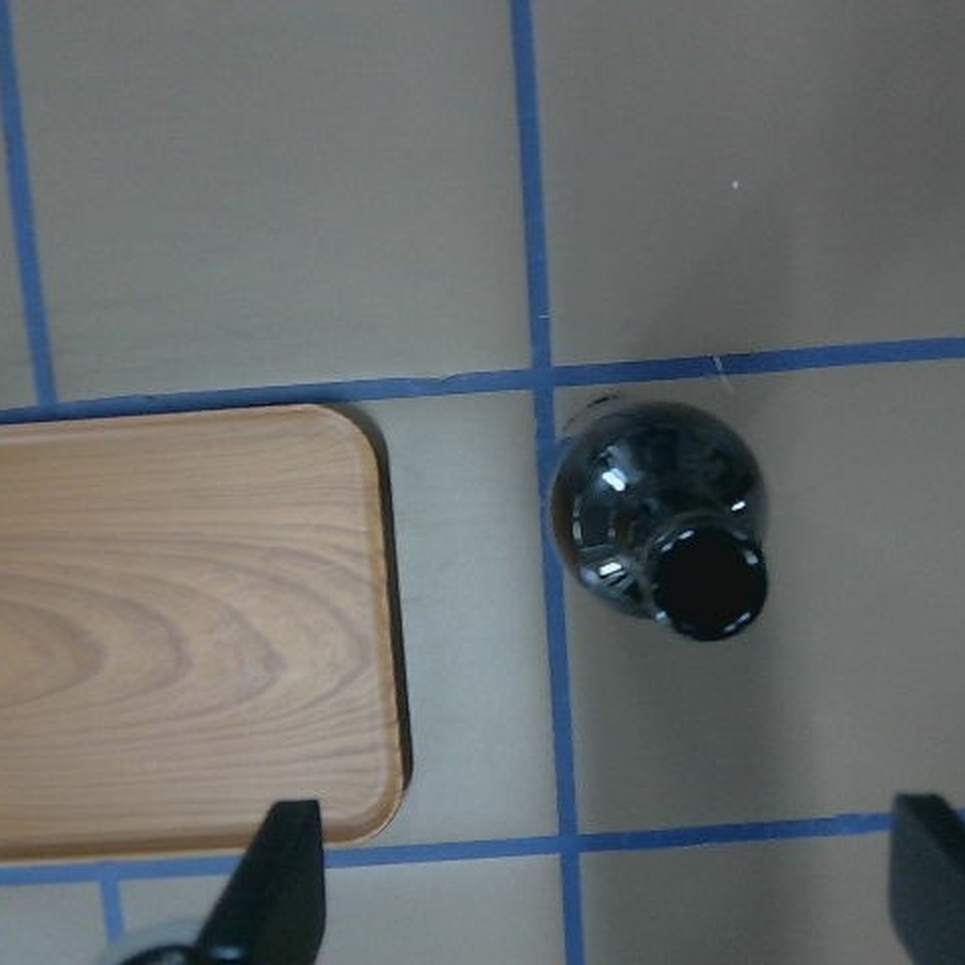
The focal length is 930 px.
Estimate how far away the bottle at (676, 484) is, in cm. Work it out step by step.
Actual size: about 7.0 cm
Opposite edges: (634, 613), (701, 411)
Size in pixels = sqrt((701 - 634)^2 + (613 - 411)^2) = 213 px
Distance from the camera = focal length * actual size / size in pixels = 930 * 7.0 / 213 = 30.6 cm
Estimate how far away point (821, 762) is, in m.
0.475
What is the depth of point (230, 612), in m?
0.464
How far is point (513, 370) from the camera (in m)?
0.450
